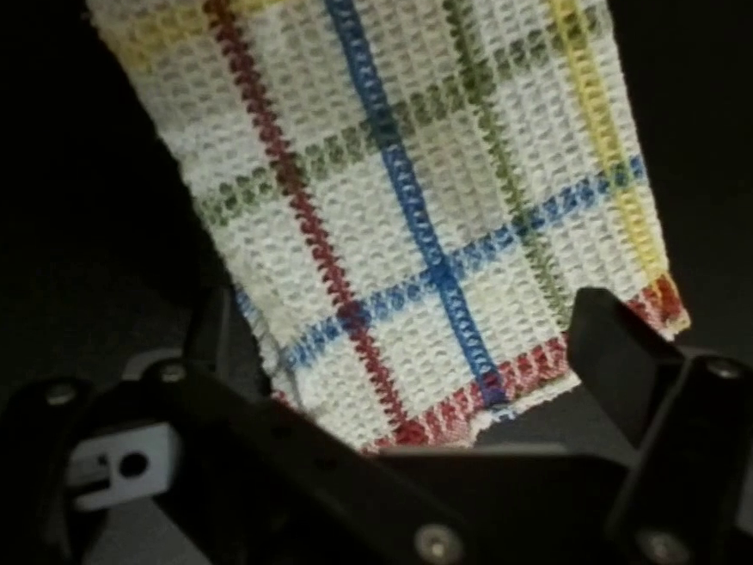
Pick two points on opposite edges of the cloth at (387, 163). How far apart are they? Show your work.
Actual span ≈ 12.3 cm
Opposite edges: (198, 213), (626, 102)
Span in the image = √((626 − 198)² + (213 − 102)²) = 442 px
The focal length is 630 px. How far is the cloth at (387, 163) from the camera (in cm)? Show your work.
Depth = focal length × actual span / span in the image = 630 × 12.3 / 442 = 17.5 cm
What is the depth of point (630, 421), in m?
0.13
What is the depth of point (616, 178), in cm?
18.1
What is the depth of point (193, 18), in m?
0.15
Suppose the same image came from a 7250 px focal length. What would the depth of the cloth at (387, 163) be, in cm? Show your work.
Depth = focal length × actual span / span in the image = 7250 × 12.3 / 442 = 201.8 cm
